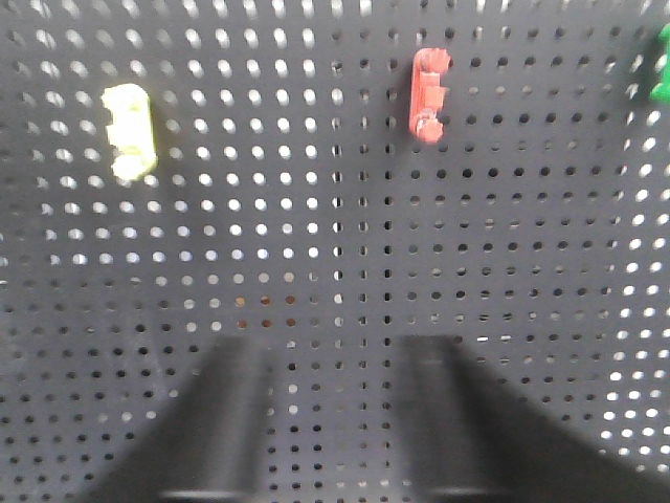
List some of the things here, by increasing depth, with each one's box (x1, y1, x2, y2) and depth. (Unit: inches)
1. red plastic climbing hold: [409, 48, 451, 144], 10.7 in
2. yellow plastic climbing hold: [102, 84, 157, 180], 11.1 in
3. green plastic climbing hold: [650, 23, 670, 104], 12.2 in
4. black perforated board: [0, 0, 670, 502], 12.8 in

